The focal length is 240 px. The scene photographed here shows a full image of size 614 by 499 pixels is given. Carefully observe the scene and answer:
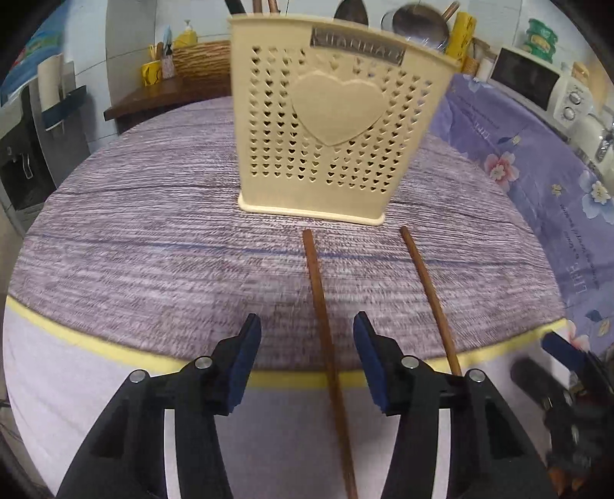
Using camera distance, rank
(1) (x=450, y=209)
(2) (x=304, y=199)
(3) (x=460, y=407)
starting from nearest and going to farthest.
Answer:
(3) (x=460, y=407)
(2) (x=304, y=199)
(1) (x=450, y=209)

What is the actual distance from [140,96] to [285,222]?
0.769 meters

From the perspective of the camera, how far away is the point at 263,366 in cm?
12.3

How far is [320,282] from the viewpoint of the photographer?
15.9 centimetres

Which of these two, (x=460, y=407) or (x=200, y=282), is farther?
(x=200, y=282)

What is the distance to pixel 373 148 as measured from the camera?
14.6 cm

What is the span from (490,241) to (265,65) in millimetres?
291

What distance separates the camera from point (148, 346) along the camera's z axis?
0.116 meters

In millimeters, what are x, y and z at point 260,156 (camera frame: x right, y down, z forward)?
(-33, -72, 154)

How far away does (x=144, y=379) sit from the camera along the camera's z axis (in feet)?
0.198

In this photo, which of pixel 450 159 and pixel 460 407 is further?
pixel 450 159

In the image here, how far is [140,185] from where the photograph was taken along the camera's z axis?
0.200m

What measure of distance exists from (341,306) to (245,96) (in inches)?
5.86

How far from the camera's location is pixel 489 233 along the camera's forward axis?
23.3cm

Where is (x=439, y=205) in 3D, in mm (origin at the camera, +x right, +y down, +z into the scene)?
(157, -62, 245)

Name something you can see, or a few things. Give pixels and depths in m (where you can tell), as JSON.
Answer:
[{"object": "microwave", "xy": [537, 85]}, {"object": "cream utensil holder", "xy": [330, 138], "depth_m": 0.140}]

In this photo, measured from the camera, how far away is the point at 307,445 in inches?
3.85

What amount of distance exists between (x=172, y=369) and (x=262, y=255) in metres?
0.101
